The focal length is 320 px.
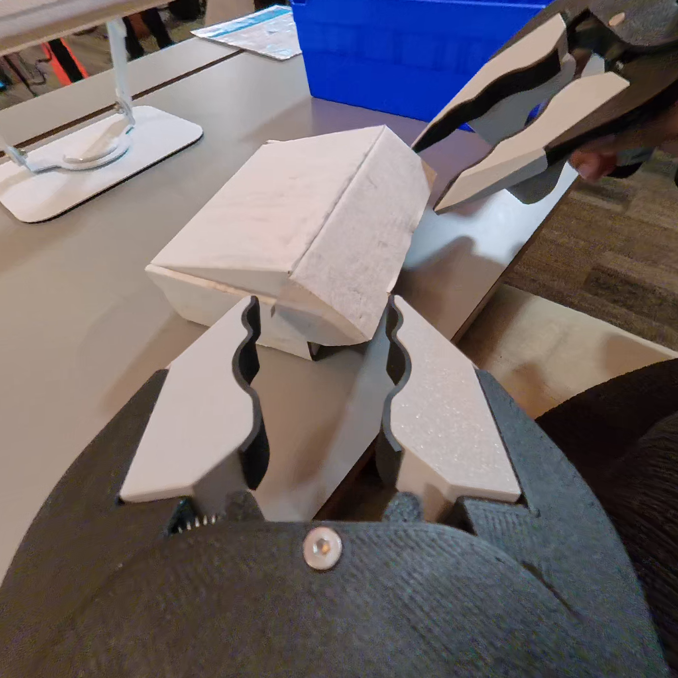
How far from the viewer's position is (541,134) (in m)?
0.175

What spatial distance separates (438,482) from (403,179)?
0.625 ft

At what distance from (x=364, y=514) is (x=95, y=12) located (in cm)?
43.2

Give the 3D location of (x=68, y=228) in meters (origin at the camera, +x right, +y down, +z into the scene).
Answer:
(-0.263, -0.107, 0.300)

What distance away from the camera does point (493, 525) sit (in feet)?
0.193

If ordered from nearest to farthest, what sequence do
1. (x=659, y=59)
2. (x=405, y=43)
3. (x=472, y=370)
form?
(x=472, y=370)
(x=659, y=59)
(x=405, y=43)

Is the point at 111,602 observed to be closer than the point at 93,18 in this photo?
Yes

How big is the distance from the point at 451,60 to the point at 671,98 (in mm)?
226

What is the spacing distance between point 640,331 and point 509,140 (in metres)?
1.197

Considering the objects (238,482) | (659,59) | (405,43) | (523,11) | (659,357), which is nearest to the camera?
(238,482)

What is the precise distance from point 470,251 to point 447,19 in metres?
0.221

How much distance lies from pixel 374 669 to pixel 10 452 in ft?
0.806

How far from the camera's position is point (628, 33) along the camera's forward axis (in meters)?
0.157

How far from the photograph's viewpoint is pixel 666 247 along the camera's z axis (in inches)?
47.69

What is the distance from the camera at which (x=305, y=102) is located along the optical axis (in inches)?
16.52

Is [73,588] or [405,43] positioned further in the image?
[405,43]

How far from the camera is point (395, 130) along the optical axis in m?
0.361

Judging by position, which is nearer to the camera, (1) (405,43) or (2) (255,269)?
(2) (255,269)

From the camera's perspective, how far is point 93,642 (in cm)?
4.1

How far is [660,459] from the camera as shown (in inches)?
6.48

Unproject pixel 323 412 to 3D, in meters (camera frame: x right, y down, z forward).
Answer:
(-0.009, 0.043, 0.189)

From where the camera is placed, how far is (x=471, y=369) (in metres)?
0.094

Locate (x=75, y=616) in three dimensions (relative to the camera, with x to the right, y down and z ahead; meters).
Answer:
(-0.037, 0.039, 0.045)
